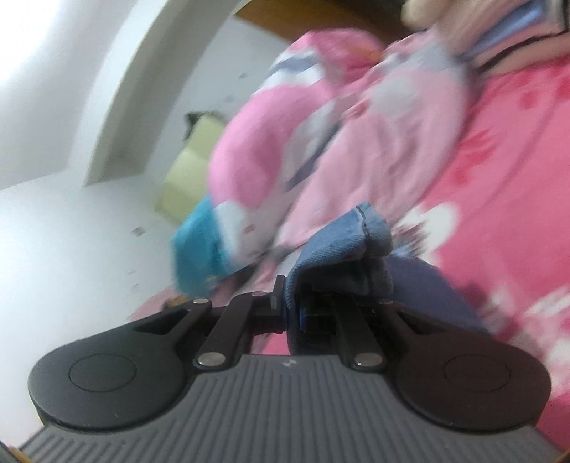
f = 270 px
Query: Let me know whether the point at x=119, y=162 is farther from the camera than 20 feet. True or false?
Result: False
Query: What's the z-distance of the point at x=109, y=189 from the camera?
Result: 7.2 feet
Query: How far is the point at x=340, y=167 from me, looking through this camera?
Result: 1.8 feet
